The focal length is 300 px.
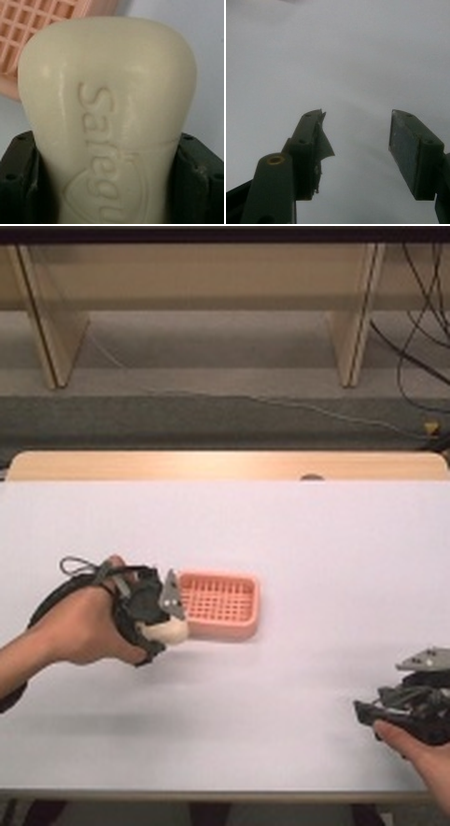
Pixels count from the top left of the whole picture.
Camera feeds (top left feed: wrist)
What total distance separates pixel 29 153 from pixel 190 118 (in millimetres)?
98

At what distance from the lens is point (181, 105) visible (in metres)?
0.08

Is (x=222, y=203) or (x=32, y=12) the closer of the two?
(x=222, y=203)

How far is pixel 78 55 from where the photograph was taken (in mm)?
75

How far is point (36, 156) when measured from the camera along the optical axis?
0.281 feet

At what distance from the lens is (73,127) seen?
3.00 inches

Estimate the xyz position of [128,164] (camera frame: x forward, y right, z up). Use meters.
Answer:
(0.078, 0.004, -0.014)

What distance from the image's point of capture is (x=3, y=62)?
15.5 centimetres

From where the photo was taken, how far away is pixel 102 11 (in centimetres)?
15.4

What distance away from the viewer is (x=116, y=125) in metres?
0.08

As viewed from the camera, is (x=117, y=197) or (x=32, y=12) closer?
(x=117, y=197)

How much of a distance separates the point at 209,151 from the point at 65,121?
43 mm

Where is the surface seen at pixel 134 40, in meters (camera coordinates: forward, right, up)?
(0.077, 0.005, 0.018)

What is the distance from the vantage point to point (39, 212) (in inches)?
3.29

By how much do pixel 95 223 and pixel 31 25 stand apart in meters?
0.11

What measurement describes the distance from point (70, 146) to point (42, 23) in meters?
0.10
